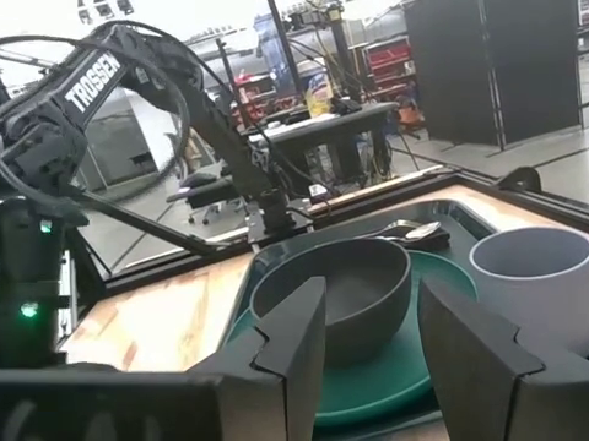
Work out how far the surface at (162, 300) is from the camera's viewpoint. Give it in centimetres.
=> Looks like 67.2 cm.
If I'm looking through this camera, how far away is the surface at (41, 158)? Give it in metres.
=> 0.307 m, roughly.
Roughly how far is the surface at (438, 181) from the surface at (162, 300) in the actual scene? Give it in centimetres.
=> Looks like 56.3 cm.
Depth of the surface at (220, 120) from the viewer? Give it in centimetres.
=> It's 60.2 cm away.
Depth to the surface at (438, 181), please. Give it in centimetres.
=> I'd say 78.7 cm.
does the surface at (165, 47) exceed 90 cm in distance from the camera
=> no
